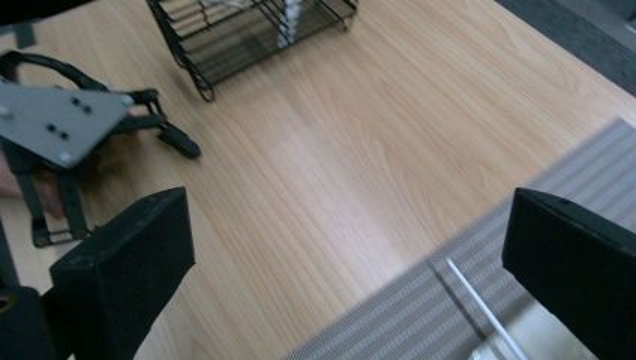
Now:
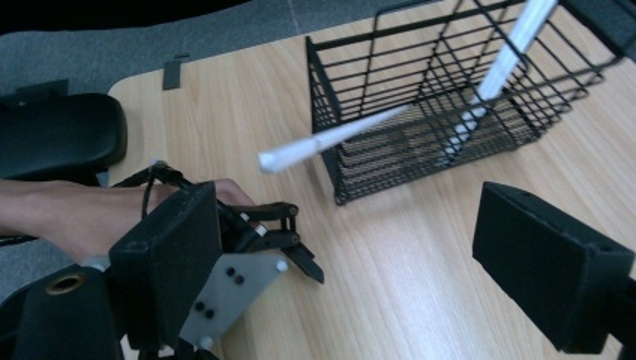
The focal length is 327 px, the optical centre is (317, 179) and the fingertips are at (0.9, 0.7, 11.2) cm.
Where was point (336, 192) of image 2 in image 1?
[197, 85]
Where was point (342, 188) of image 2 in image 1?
[200, 77]
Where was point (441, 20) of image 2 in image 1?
out of view
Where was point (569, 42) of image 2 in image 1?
out of view
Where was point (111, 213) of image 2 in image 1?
out of view
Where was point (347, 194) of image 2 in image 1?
[208, 84]
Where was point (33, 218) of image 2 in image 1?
out of view
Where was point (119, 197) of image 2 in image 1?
out of view
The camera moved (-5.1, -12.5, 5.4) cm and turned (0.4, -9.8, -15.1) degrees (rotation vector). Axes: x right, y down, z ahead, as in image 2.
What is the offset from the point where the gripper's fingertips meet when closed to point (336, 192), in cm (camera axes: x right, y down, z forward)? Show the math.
Match in image 1: (197, 85)
Lens distortion: small
Without the rotation = (197, 85) rotated by (-0.4, 9.8, 15.1) degrees = (283, 71)
Parallax in y = 71 - 192 = -121 px
Pixels from centre = 71 - 179 = -108 px
Depth = (focal length · move down - pixels from centre · move ahead) / parallax = (327 · (-12.5) - (-108) · 5.4) / (-121) = (-4087.5 - (-583.2)) / (-121) = -3504.3 / (-121) = 29.0 cm
Right of the camera = (x - centre x) · depth / focal length = (336 - 317) · 29.0 / 327 = 1.7 cm
Down from the camera = (y - centre y) · depth / focal length = (192 - 179) · 29.0 / 327 = 1.2 cm
From the fingertips = (right, down, depth) - fingertips = (1.7, 1.2, 29.0) - (0.9, 0.7, 11.2) = (0.8, 0.5, 17.8) cm
Is that point where the fingertips would close? no
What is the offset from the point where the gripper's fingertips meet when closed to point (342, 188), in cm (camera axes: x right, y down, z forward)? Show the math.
Match in image 1: (200, 77)
Lens distortion: small
Without the rotation = (200, 77) rotated by (-0.4, 9.8, 15.1) degrees = (288, 65)
Parallax in y = 65 - 188 = -123 px
Pixels from centre = 65 - 179 = -114 px
Depth = (focal length · move down - pixels from centre · move ahead) / parallax = (327 · (-12.5) - (-114) · 5.4) / (-123) = (-4087.5 - (-615.6)) / (-123) = -3471.9 / (-123) = 28.2 cm
Right of the camera = (x - centre x) · depth / focal length = (342 - 317) · 28.2 / 327 = 2.2 cm
Down from the camera = (y - centre y) · depth / focal length = (188 - 179) · 28.2 / 327 = 0.8 cm
From the fingertips = (right, down, depth) - fingertips = (2.2, 0.8, 28.2) - (0.9, 0.7, 11.2) = (1.3, 0.1, 17.0) cm
Is that point where the fingertips would close? no
